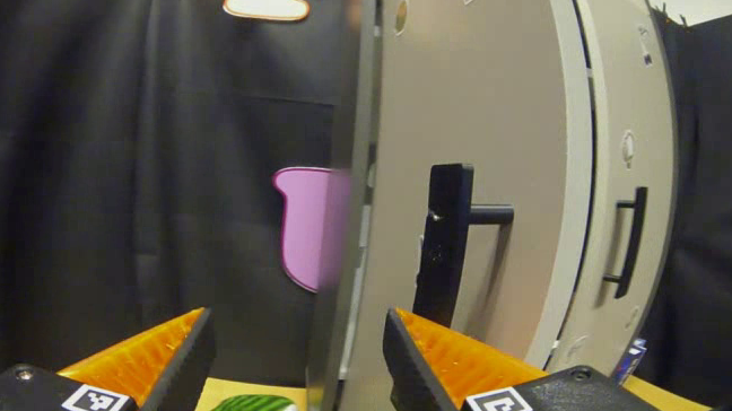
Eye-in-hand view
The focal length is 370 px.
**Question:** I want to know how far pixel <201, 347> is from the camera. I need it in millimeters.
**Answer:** 118 mm, roughly.

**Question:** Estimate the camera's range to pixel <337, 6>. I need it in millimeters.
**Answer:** I'd estimate 620 mm.

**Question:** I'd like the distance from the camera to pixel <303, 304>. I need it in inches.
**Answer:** That's 28.3 in.

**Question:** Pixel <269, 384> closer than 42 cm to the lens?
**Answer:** no

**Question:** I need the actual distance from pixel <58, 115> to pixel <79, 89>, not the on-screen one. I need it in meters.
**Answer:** My estimate is 0.067 m.

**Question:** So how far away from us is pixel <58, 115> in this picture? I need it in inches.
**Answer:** 13.5 in.

